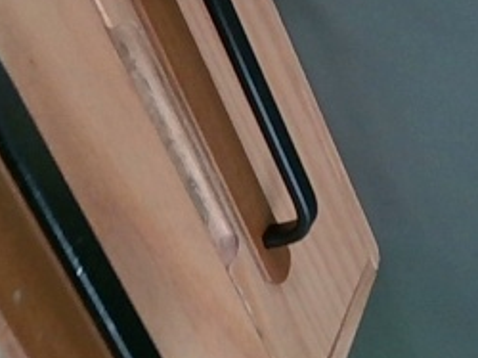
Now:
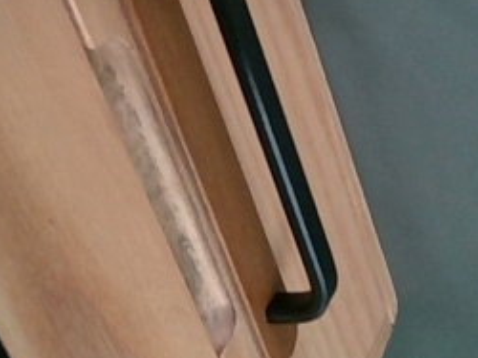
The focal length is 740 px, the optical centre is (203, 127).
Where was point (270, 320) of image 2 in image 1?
[267, 246]
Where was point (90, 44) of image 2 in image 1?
[109, 25]
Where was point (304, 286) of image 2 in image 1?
[291, 215]
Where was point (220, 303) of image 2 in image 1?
[225, 233]
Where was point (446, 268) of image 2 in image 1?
[416, 215]
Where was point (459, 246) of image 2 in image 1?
[425, 193]
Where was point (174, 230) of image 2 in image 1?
[184, 173]
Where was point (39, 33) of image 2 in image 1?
[72, 15]
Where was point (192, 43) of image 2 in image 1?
[185, 25]
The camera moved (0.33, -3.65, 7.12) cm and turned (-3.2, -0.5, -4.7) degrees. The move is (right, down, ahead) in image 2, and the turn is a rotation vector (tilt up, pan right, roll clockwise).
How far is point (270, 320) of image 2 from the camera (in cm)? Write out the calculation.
Same point in image 1: (267, 246)
Lens distortion: small
With the camera's turn undone = (267, 246) rotated by (3.2, 0.5, 4.7) degrees = (265, 209)
Shift in y = 209 - 320 = -111 px
Pixels from centre = 209 - 127 = 82 px
Depth = (focal length * move down - pixels from centre * move ahead) / shift = (740 * (-3.65) - 82 * 7.12) / (-111) = (-2701 - 583.84) / (-111) = -3284.84 / (-111) = 29.6 cm
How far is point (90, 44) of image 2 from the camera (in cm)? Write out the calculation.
Same point in image 1: (109, 25)
Lens distortion: small
With the camera's turn undone = (109, 25) rotated by (3.2, 0.5, 4.7) degrees = (125, -25)
Shift in y = -25 - 44 = -69 px
Pixels from centre = -25 - 127 = -152 px
Depth = (focal length * move down - pixels from centre * move ahead) / shift = (740 * (-3.65) - (-152) * 7.12) / (-69) = (-2701 - (-1082.24)) / (-69) = -1618.76 / (-69) = 23.5 cm
